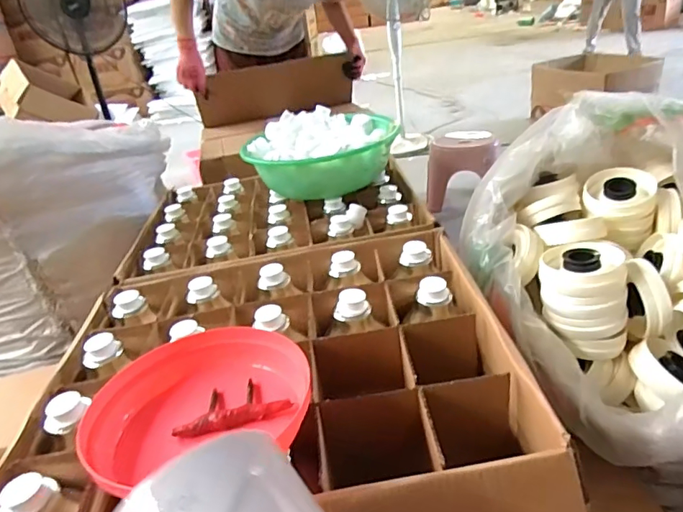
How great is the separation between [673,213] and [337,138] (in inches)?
27.57

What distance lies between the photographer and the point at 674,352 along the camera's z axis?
2.606 ft

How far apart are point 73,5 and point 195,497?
2.623 meters

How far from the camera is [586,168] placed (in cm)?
103.7

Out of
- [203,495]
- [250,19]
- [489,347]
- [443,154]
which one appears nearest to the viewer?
[203,495]

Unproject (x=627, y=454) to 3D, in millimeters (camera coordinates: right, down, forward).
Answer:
(372, 259, 635)

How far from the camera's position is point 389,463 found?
59.3 cm

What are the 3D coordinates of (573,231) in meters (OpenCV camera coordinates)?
(0.455, -0.047, 0.958)

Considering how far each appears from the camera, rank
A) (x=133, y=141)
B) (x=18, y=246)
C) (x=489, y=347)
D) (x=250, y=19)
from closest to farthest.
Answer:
(x=489, y=347), (x=18, y=246), (x=133, y=141), (x=250, y=19)

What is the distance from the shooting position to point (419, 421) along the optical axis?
577mm

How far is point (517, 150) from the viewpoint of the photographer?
1037mm

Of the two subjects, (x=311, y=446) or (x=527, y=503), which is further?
(x=311, y=446)

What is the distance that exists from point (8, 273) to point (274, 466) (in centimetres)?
121.4

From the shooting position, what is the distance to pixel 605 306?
802 millimetres

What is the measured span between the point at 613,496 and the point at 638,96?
2.416ft

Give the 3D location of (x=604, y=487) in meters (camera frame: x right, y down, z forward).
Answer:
(0.424, 0.373, 0.788)

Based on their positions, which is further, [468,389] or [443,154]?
[443,154]

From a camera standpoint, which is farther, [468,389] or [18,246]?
[18,246]

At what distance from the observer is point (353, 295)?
72.7cm

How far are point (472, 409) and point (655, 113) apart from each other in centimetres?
73.3

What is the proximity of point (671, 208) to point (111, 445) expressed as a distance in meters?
1.024

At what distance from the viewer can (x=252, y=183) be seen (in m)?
1.370

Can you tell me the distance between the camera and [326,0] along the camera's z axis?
1.879 metres
